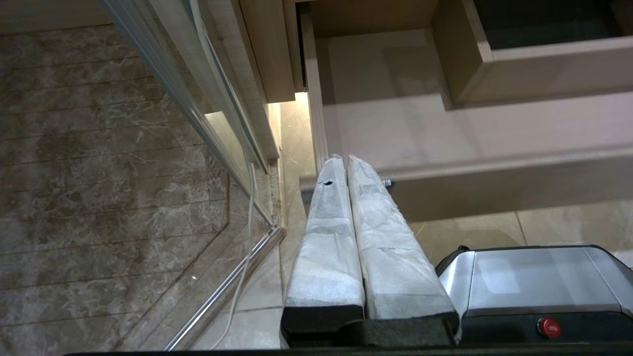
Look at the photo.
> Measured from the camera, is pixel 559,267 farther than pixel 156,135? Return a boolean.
False
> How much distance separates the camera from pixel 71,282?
It's roughly 63 cm from the lens.
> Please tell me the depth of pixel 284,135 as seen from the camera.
The camera is 81 cm from pixel 284,135.
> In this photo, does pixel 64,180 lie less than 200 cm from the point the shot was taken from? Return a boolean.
True
